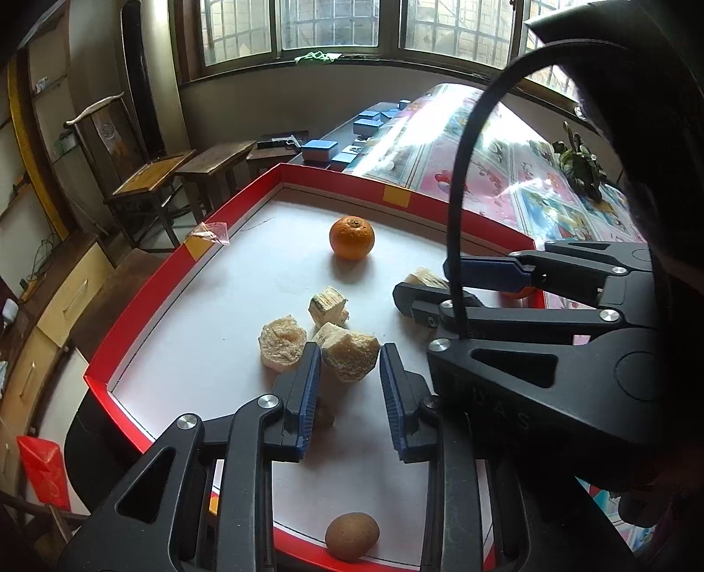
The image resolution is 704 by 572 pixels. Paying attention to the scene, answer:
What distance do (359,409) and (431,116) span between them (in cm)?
42.6

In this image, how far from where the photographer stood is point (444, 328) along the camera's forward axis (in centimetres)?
9.2

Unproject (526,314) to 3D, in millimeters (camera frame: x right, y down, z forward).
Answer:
(57, 9, 73)

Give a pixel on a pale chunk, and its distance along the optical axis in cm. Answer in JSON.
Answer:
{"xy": [349, 355], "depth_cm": 11.5}

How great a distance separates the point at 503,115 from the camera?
41.9cm

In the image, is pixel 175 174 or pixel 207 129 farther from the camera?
pixel 207 129

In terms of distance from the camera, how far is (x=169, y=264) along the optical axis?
0.164 meters

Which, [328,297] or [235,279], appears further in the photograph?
[235,279]

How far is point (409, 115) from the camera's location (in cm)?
36.4

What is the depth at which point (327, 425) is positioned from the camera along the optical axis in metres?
0.130

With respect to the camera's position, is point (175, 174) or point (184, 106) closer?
point (175, 174)

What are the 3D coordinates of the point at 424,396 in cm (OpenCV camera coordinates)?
(2.5, 3.5, 8.1)

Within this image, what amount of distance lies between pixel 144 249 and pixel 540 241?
1752 millimetres

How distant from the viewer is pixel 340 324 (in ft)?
0.533

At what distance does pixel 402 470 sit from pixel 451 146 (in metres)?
0.377

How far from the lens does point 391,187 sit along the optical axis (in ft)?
0.761

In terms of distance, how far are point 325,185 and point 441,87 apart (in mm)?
445

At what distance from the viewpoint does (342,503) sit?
104mm
